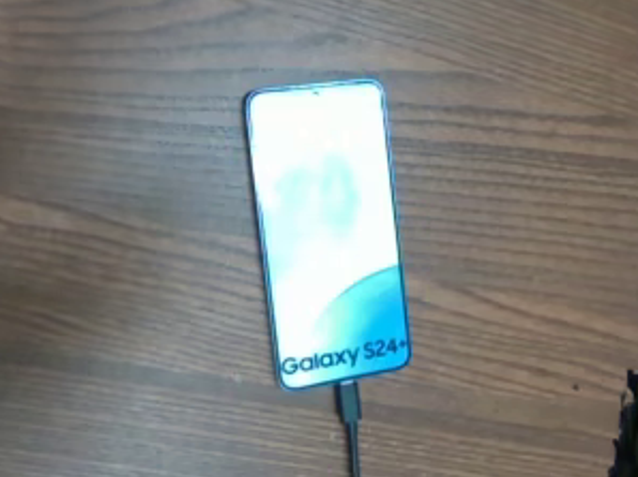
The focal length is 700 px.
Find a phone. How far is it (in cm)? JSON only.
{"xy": [315, 122], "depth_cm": 36.2}
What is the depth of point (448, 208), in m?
0.393
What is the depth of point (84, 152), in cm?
34.1
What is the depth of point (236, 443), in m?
0.363
